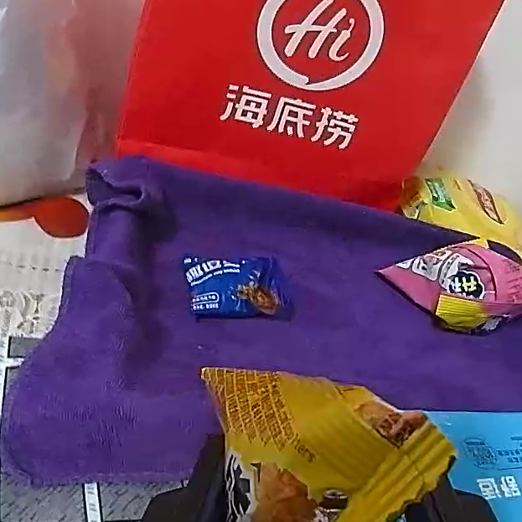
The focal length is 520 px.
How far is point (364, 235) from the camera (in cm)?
39.7
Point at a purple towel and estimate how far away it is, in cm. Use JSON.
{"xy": [177, 356], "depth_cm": 25.2}
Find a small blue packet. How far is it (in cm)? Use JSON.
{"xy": [235, 286], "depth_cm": 29.1}
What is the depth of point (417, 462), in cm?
8.8
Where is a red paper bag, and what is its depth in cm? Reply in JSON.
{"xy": [317, 20], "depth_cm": 29.2}
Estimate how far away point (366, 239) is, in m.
0.399
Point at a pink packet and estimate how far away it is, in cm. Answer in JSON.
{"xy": [473, 281], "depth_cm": 33.7}
